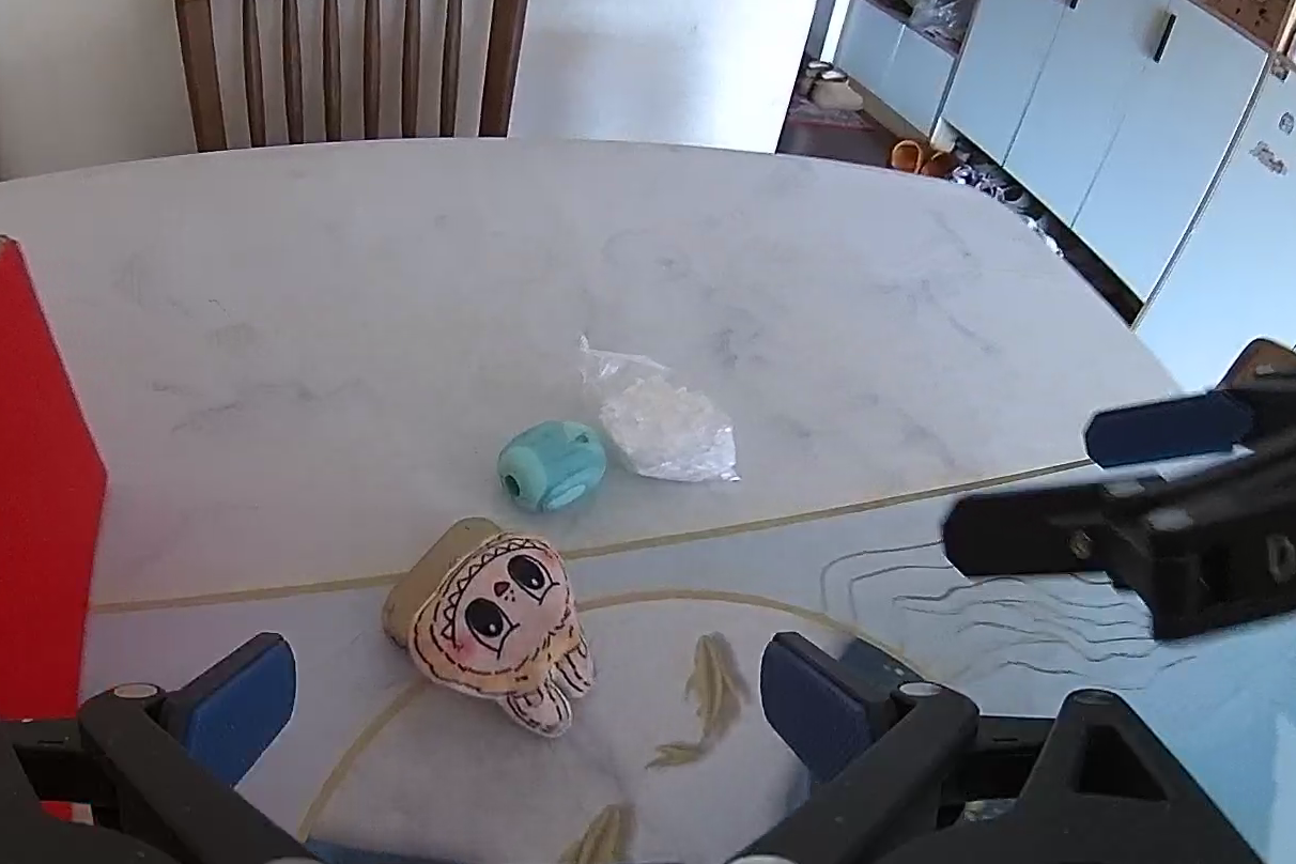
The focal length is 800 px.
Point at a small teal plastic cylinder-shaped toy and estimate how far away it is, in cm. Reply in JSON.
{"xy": [558, 460], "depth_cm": 27.5}
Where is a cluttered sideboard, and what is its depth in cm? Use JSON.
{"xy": [1116, 103], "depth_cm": 155.4}
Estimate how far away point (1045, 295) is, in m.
0.445
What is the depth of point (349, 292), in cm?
35.7
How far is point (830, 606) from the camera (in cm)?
27.0
